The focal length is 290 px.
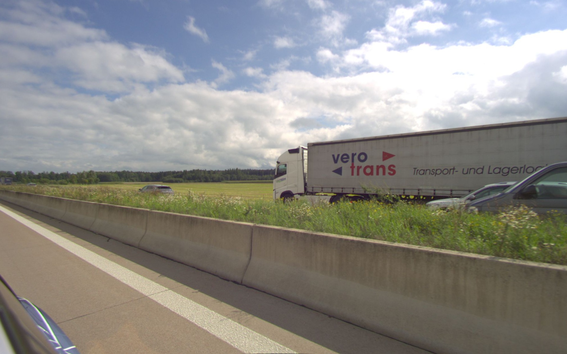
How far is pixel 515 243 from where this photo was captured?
9.40ft

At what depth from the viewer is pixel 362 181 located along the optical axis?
16.3 ft

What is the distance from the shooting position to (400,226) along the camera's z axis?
402 centimetres

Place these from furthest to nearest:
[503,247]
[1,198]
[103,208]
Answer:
[1,198] > [103,208] > [503,247]

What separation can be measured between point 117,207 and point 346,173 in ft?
37.5

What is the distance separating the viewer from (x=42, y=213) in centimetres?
1333

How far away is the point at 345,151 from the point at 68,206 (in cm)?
1281

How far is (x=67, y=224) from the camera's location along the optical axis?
10.2m

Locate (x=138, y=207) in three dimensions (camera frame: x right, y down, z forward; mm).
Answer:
(-3511, 773, 7354)

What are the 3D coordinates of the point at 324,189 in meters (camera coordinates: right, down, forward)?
(2.60, 0.76, 16.91)

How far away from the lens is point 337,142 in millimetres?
16430

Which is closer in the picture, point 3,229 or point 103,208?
point 103,208

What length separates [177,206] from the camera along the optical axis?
713cm

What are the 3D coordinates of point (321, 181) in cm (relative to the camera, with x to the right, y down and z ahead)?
(243, 34, 1706)

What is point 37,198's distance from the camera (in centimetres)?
1504

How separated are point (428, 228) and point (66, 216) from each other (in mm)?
12230

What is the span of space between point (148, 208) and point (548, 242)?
293 inches

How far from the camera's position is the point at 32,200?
15.9 meters

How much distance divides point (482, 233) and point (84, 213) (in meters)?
10.7

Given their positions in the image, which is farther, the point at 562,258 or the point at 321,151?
the point at 321,151

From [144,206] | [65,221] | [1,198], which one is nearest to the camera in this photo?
[144,206]

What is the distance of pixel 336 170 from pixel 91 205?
1162 cm

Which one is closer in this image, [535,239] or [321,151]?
[535,239]
